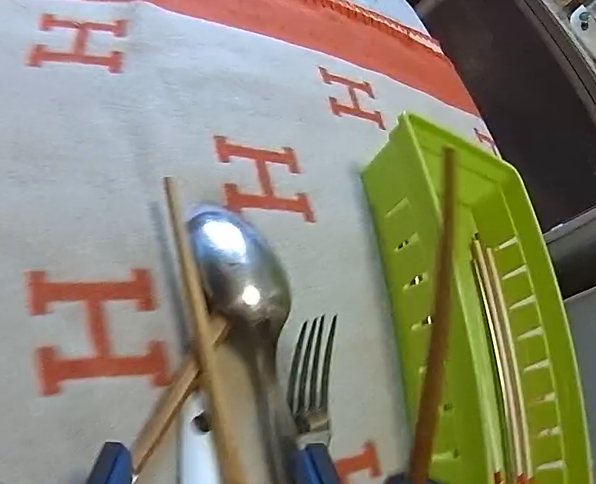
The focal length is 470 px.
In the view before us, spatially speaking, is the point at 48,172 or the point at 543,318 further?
the point at 543,318

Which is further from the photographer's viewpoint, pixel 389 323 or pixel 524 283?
pixel 524 283

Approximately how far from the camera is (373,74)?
347 millimetres

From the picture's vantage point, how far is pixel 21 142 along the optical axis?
0.168 metres

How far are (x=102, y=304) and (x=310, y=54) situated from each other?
9.07 inches

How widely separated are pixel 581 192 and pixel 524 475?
569 mm

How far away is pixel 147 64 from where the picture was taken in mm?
225

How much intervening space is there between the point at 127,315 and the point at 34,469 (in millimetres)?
64

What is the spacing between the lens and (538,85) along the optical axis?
72.3 cm

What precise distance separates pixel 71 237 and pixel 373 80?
259mm

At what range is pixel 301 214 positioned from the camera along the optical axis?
232 mm

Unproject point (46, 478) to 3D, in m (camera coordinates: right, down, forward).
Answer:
(-0.078, 0.073, 0.120)

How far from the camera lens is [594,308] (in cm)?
62.8

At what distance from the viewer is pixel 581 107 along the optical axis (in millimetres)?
652

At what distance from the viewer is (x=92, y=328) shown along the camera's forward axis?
152 mm

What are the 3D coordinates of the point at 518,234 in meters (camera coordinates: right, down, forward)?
(0.150, -0.010, 0.298)

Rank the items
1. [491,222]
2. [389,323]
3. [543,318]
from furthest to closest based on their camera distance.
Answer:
[491,222], [543,318], [389,323]

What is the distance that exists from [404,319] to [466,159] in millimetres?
121

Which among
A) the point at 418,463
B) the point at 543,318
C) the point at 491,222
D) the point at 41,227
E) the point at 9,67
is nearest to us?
the point at 418,463

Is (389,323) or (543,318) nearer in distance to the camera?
(389,323)

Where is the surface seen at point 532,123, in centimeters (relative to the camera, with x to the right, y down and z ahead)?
(41.1, -21.9, 73.6)

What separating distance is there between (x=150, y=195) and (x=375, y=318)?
121mm

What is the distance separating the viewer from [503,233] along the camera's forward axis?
1.003 feet
